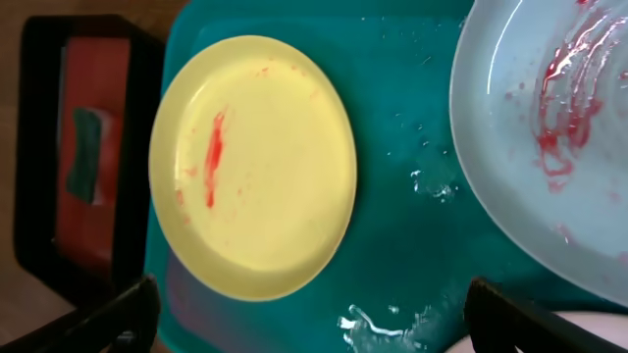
Question: In normalised coordinates running from -1 at the left edge to +1 at the right edge, is the pale blue plate at (549, 127)'s horizontal coordinate negative or positive? Answer in JSON.
Answer: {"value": "positive"}

Question: If the pale blue plate at (549, 127) were pushed a little toward the right edge of the frame, would it get farther from the centre? Answer in JSON.
Answer: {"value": "yes"}

